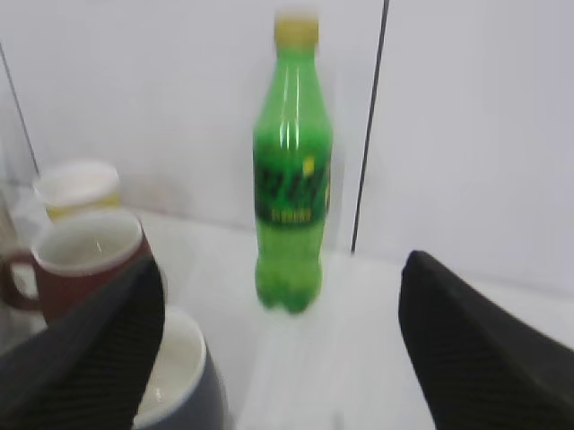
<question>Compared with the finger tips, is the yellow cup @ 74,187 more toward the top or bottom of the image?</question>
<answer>top</answer>
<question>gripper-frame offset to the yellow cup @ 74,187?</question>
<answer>left by 22.6 cm, then down by 11.8 cm, then forward by 35.8 cm</answer>
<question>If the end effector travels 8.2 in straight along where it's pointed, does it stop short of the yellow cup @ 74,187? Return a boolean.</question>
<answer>true</answer>
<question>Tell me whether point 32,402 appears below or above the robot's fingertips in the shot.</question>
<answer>below</answer>
